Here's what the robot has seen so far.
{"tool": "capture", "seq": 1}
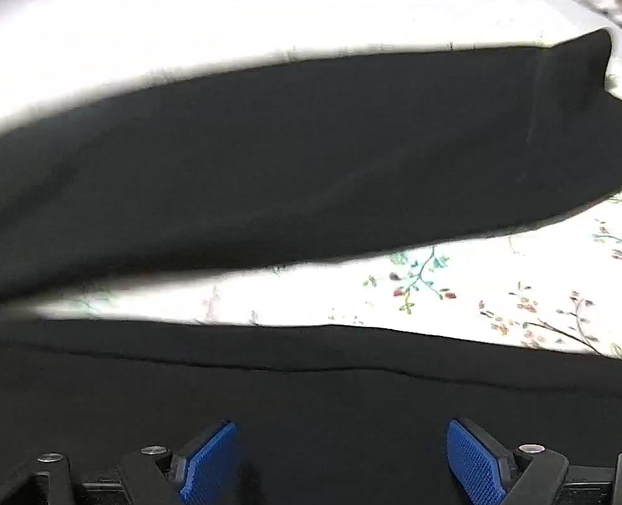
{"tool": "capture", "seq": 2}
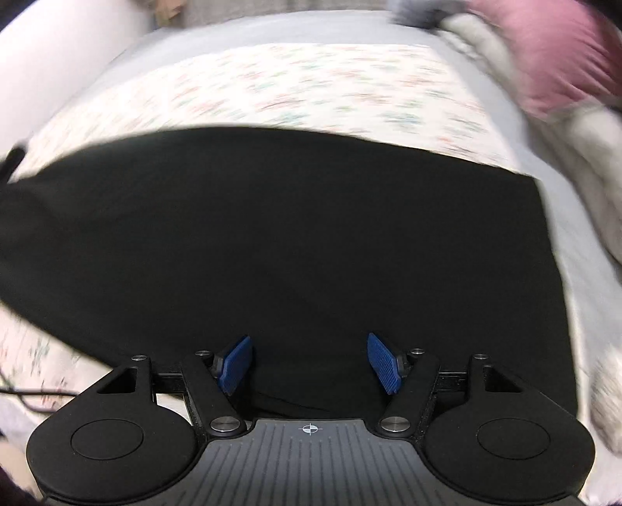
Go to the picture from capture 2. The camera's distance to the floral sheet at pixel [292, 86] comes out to 291 mm.
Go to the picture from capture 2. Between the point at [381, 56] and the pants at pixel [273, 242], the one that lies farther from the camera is the point at [381, 56].
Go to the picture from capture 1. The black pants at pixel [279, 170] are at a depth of 246 mm.
